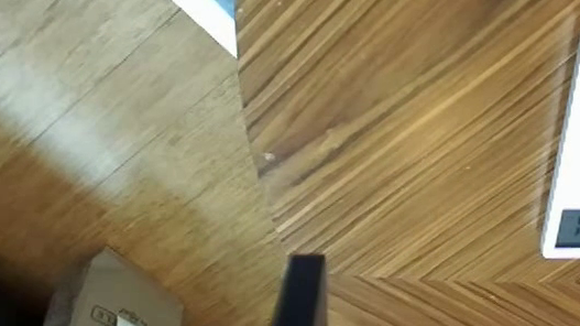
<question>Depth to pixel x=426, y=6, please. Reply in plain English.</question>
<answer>In this image, the depth of pixel x=426, y=6 is roughly 14.2 in.</answer>
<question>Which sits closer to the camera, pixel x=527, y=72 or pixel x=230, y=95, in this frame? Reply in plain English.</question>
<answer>Measured from the camera, the closer of pixel x=527, y=72 and pixel x=230, y=95 is pixel x=527, y=72.</answer>
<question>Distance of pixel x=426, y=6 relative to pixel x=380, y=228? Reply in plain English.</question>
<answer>distance from pixel x=380, y=228 to pixel x=426, y=6 is roughly 5.0 in</answer>
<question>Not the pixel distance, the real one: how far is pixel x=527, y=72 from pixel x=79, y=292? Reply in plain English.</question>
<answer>The straight-line distance between pixel x=527, y=72 and pixel x=79, y=292 is 51.4 in.</answer>
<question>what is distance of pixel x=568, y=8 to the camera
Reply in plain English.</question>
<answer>The z-distance from the camera to pixel x=568, y=8 is 14.1 in.</answer>
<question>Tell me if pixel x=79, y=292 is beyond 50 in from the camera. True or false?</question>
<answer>true</answer>
